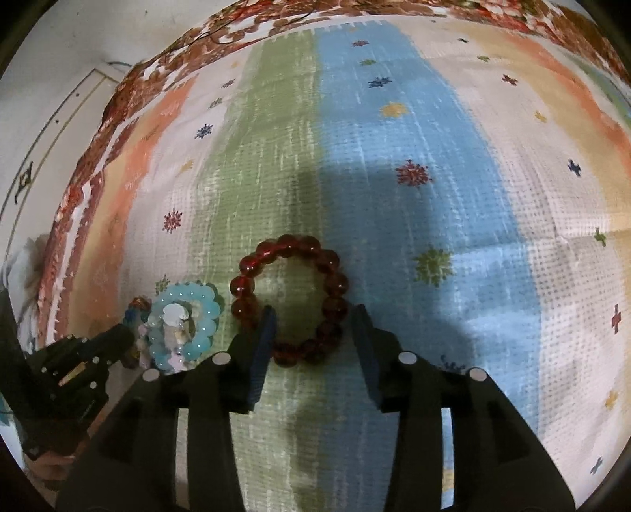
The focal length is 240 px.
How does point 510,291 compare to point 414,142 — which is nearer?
point 510,291

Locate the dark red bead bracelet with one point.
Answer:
[290, 299]

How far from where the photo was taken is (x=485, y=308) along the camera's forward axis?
3.80 inches

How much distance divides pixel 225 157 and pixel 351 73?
15.0 centimetres

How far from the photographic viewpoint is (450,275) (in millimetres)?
108

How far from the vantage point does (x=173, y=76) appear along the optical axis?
15.77 inches

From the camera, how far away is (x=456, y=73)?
15.5 cm

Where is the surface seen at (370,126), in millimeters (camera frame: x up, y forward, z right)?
(95, 157, 41)

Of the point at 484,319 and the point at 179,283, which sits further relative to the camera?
the point at 179,283

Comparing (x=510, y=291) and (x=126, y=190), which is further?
(x=126, y=190)

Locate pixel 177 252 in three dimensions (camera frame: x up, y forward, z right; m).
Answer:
(0.002, 0.169, -0.109)

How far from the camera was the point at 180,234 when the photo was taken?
174 millimetres

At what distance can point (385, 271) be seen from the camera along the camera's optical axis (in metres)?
0.120

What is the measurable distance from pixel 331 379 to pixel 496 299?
0.305 feet

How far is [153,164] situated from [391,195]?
0.277 metres

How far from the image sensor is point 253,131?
0.194 meters

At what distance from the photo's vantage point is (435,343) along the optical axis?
10.0 centimetres

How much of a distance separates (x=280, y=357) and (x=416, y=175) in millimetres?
130
